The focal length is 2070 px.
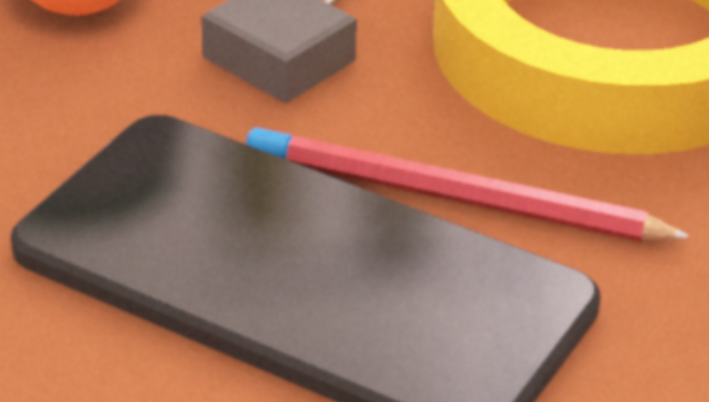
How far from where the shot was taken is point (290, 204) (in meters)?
0.55

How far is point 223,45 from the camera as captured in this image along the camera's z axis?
0.60m

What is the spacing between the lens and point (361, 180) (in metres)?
0.57

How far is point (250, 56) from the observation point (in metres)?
0.60

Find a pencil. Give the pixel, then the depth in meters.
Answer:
(464, 187), 0.559 meters

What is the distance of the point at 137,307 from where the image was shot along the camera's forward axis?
0.52m

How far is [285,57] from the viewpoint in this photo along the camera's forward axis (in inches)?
23.12

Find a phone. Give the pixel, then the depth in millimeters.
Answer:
[313,280], 525 millimeters

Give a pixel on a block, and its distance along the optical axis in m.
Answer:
(278, 38), 0.593 m

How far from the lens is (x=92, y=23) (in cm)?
62.9

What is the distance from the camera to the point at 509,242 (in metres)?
0.55
